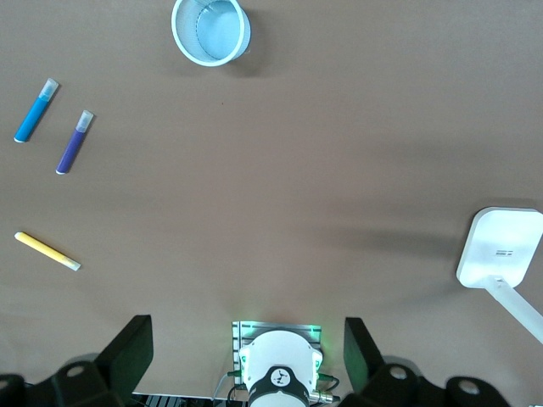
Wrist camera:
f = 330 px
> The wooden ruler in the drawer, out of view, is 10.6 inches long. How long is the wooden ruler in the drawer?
The wooden ruler in the drawer is 10.6 inches long.
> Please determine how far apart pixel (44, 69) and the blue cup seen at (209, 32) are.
roughly 279 millimetres
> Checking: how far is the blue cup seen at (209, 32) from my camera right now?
roughly 483 millimetres
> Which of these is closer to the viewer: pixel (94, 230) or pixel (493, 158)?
pixel (493, 158)
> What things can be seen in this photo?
Cup, three markers, white paddle-like object, robot gripper, table
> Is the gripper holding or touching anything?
No, the gripper is open and isn't holding or touching anything.
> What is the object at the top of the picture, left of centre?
A light blue cup
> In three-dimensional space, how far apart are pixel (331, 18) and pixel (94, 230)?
roughly 567 millimetres
